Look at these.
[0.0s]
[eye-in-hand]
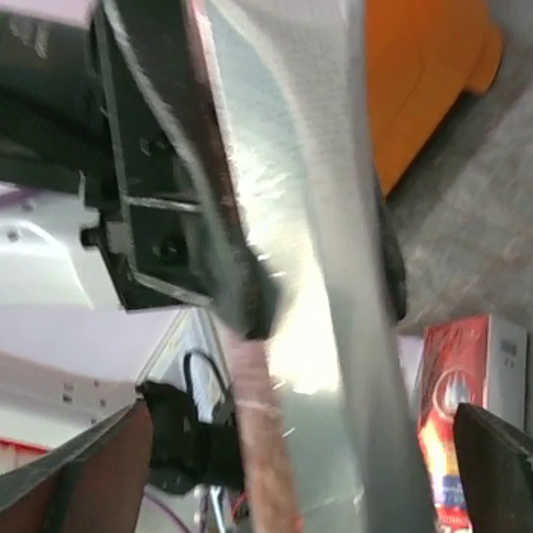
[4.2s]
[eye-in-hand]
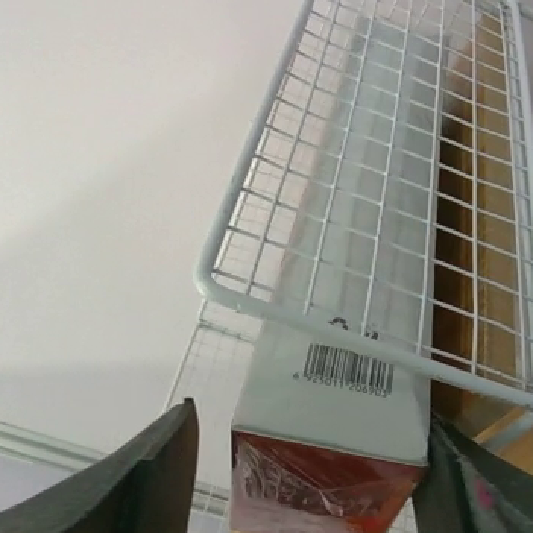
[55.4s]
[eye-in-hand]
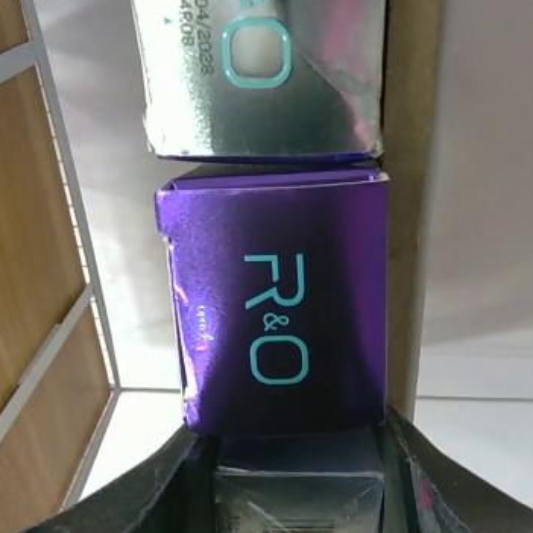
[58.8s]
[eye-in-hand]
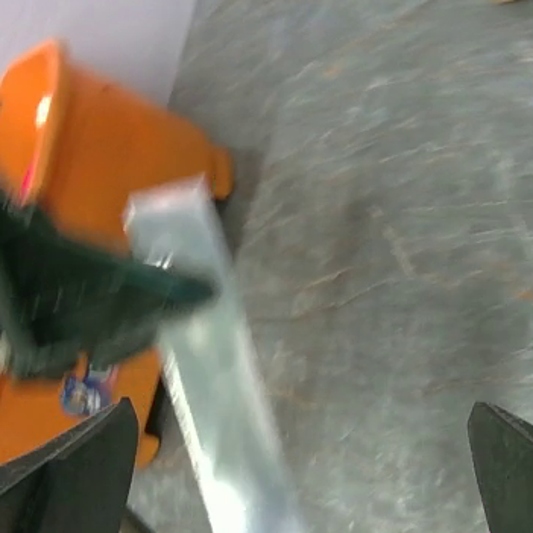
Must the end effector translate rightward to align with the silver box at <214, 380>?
no

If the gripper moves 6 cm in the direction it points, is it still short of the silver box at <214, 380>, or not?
yes

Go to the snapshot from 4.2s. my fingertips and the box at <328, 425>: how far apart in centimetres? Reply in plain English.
roughly 3.3 cm

